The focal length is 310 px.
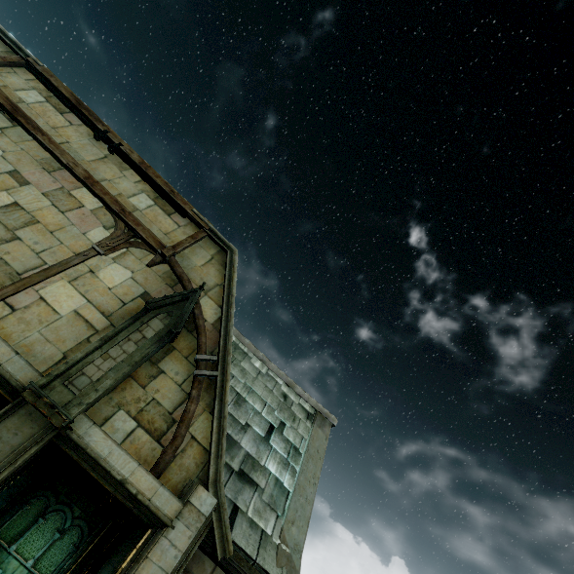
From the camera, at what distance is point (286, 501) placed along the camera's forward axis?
7.81 meters

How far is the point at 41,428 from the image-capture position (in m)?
5.37

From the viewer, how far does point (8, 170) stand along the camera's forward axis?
8.08m

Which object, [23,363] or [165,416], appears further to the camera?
[165,416]

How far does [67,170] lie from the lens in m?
8.85

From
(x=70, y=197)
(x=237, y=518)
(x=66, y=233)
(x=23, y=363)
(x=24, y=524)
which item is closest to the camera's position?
(x=23, y=363)

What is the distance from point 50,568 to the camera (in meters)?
32.2

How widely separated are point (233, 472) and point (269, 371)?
3.84 meters

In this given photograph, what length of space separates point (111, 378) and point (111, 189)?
228 inches

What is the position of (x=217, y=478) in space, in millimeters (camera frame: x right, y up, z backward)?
(-1468, -4043, -6477)

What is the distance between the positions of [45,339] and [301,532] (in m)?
7.33

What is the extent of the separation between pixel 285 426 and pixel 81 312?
6.40m

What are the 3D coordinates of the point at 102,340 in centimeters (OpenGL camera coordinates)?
(-385, -113, -656)

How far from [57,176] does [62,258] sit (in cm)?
267

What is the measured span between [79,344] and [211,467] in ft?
12.7

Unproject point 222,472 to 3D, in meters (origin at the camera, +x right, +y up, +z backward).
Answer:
(-1.39, -3.97, -6.59)

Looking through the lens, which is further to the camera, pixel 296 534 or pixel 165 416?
pixel 296 534

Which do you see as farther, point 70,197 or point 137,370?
point 70,197

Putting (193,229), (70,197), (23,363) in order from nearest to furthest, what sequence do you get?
1. (23,363)
2. (70,197)
3. (193,229)

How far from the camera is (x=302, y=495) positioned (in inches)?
323

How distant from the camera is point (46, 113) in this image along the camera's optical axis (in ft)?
31.5

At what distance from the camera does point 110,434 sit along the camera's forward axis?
6206mm

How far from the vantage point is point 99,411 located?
632 cm
